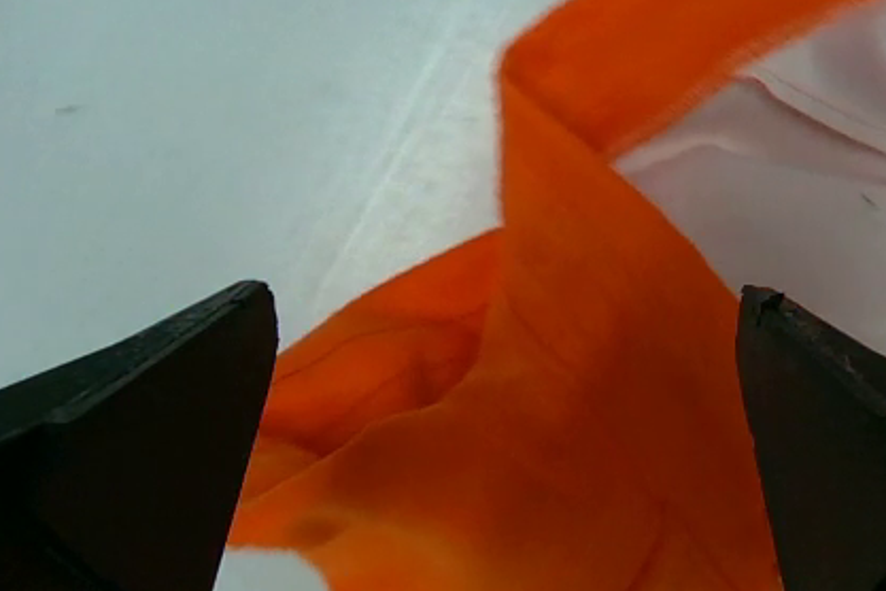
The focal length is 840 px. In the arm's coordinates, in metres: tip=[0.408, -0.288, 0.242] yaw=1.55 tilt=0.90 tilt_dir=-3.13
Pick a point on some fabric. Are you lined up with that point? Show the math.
Fabric: pixel (502, 456)
Going straight down, the gripper lands at: (536, 260)
Error right in the picture ≈ -0.010 m
Error up in the picture ≈ -0.063 m
Picture right, in the arm's axes = (cos(yaw), sin(yaw)) = (cos(1.55), sin(1.55)) = (0.021, 1.000)
Picture up, in the arm's axes = (-sin(yaw), cos(yaw)) = (-1.000, 0.021)
Move = error right · picture right + error up · picture up = -0.010 · (0.021, 1.000) + (-0.063) · (-1.000, 0.021) = (0.063, -0.011) m
Target = tip + move = (0.408, -0.288) + (0.063, -0.011) = (0.471, -0.299) m
Length of the move = √(0.063² + (-0.011)²) = 0.064 m
Lined up (within 0.02 m)? 0.064 ≥ 0.02, so no
